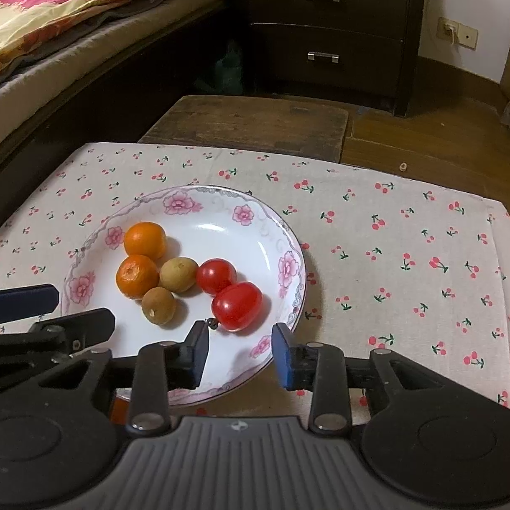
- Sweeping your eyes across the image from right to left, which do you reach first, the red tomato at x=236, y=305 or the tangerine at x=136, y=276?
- The red tomato
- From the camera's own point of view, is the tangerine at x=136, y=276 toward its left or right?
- Left
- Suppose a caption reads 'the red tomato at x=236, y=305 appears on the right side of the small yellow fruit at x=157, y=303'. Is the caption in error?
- No
